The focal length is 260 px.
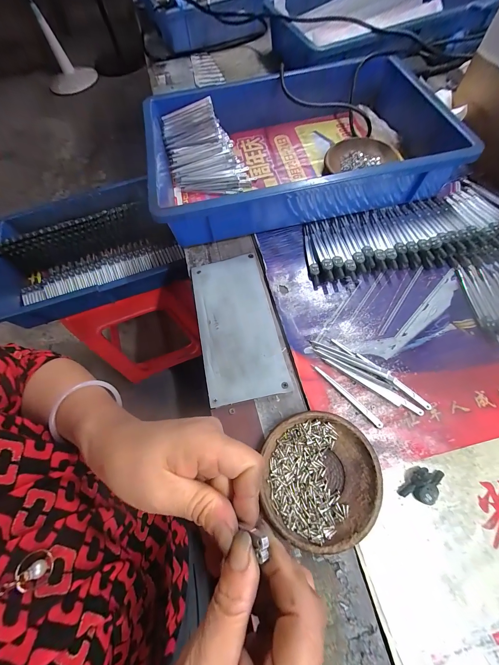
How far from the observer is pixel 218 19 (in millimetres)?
543

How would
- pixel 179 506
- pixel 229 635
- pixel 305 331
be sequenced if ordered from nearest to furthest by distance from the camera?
pixel 229 635 → pixel 179 506 → pixel 305 331

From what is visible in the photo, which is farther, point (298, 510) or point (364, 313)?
point (364, 313)

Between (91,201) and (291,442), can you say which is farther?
(91,201)

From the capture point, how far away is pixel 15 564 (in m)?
0.17

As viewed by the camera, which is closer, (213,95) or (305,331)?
(305,331)

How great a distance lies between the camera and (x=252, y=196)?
12.42 inches

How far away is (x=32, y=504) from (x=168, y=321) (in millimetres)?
884

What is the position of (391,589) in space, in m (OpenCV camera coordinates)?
(0.120, 0.218, 0.219)

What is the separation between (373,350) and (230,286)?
0.20 metres

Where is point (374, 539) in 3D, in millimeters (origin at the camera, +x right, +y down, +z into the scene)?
(113, 187, 234)

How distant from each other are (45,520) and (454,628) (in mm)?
333

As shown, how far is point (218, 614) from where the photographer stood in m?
0.13

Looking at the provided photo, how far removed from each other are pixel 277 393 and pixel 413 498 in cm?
16.0

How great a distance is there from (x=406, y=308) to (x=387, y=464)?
18.8 cm

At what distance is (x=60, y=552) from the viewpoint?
0.19 meters

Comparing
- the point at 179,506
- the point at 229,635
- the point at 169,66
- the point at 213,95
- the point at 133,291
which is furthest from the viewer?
the point at 169,66

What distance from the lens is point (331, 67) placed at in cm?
44.0

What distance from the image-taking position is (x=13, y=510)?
7.01 inches

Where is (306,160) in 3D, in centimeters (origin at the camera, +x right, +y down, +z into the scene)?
(9.9, -29.6, 44.5)

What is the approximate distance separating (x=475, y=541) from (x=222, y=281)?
0.37m

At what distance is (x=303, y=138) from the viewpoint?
0.47 m

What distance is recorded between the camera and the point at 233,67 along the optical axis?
0.63 m
